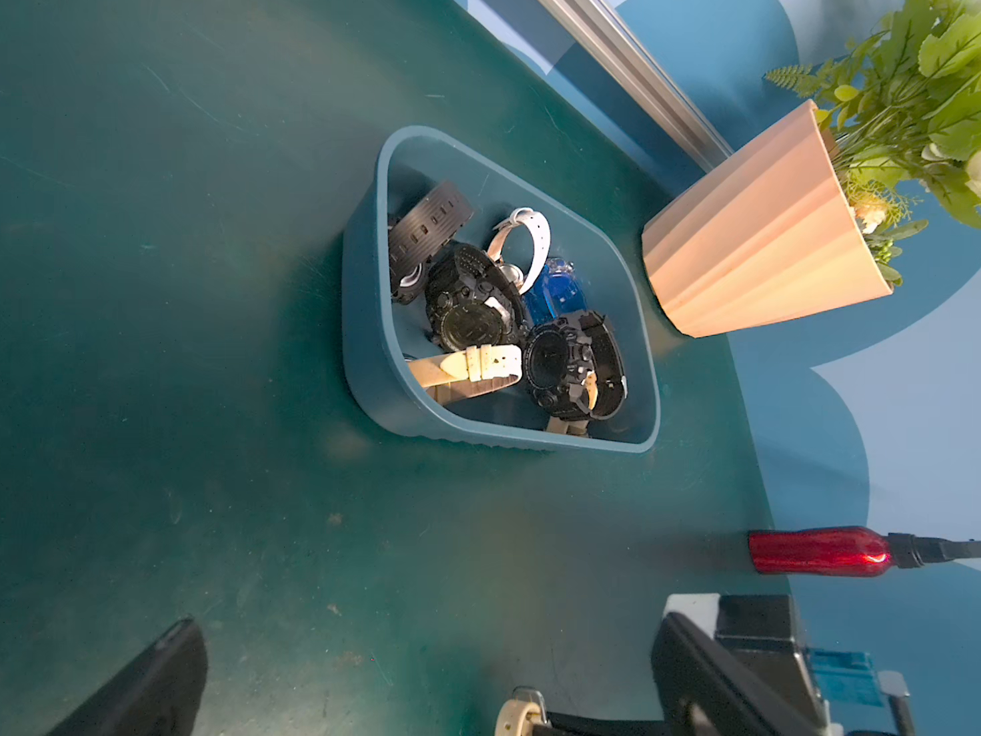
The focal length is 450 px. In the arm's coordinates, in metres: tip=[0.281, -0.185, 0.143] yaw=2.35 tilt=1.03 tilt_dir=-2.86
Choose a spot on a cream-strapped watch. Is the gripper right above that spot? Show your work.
Cream-strapped watch: at (467, 374)
Spot straight below the gripper: (241, 578)
Gap right in the picture ≈ 0.083 m
Gap up in the picture ≈ 0.088 m
Picture right, in the arm's axes = (cos(yaw), sin(yaw)) = (cos(2.35), sin(2.35)) = (-0.703, 0.711)
Picture up, in the arm's axes = (-sin(yaw), cos(yaw)) = (-0.711, -0.703)
Move = gap right · picture right + gap up · picture up = 0.083 · (-0.703, 0.711) + 0.088 · (-0.711, -0.703) = (-0.121, -0.003) m
Target = tip + move = (0.281, -0.185) + (-0.121, -0.003) = (0.160, -0.188) m
Length of the move = √((-0.121)² + (-0.003)²) = 0.121 m
Lined up (within 0.02 m)? 0.121 ≥ 0.02, so no
